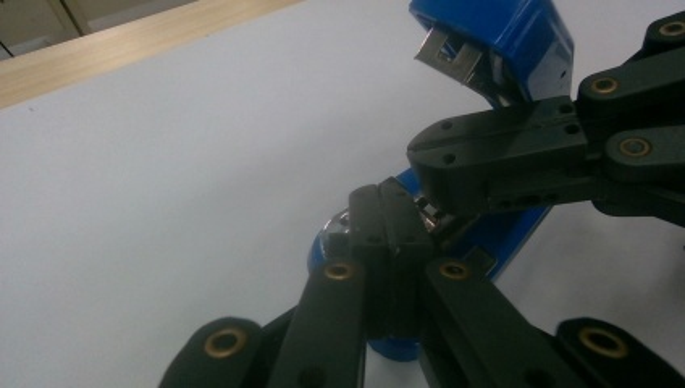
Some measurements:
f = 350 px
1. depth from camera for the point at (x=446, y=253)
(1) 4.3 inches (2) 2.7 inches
(1)
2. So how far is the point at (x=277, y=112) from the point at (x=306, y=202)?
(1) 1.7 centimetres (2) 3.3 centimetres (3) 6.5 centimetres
(3)
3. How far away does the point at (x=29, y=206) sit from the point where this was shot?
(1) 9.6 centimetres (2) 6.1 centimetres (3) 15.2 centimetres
(3)
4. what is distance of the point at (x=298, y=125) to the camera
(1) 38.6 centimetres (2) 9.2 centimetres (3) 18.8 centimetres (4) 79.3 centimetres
(3)
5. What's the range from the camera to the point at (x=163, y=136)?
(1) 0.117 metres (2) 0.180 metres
(2)
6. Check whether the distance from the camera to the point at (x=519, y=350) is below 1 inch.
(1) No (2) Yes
(1)
